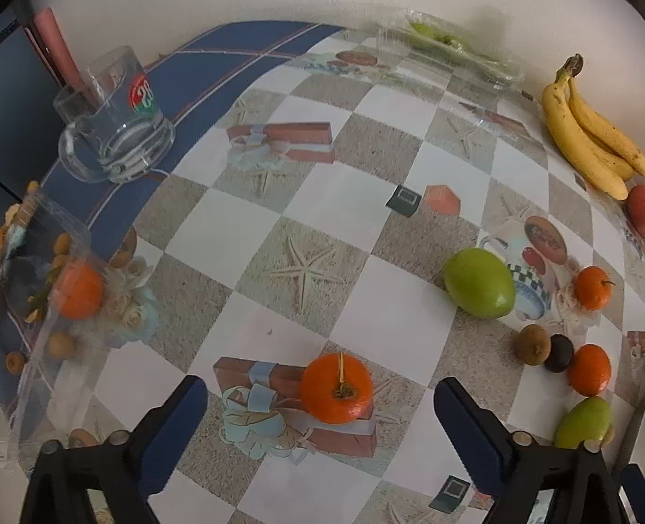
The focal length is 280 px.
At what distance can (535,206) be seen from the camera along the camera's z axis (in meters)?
0.199

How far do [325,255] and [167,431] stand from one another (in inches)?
5.38

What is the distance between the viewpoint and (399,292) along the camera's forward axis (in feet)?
0.562

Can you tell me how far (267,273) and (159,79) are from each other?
14.50 inches

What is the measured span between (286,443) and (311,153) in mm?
205

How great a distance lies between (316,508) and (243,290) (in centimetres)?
14.3

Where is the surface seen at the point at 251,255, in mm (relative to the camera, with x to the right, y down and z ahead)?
(-46, -4, 182)

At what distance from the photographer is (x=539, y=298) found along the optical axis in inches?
6.60

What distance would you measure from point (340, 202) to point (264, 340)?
4.18 inches

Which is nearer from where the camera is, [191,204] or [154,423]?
[154,423]

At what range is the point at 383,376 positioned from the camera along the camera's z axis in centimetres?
15.0

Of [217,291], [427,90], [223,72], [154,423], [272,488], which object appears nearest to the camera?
[154,423]

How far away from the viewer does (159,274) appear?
17.8 centimetres

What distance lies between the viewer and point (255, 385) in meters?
0.148

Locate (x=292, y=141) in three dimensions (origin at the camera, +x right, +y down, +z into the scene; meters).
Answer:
(-0.024, -0.101, 0.221)

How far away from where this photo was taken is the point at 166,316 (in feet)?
0.543

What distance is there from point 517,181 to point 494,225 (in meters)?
0.068

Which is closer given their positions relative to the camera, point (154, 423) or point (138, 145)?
point (154, 423)

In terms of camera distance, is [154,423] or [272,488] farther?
[272,488]

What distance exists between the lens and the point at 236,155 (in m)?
0.219

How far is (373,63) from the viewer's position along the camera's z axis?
0.933 ft

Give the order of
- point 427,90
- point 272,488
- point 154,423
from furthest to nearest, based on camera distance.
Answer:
point 427,90, point 272,488, point 154,423

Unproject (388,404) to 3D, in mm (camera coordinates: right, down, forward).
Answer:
(39, 80, 144)
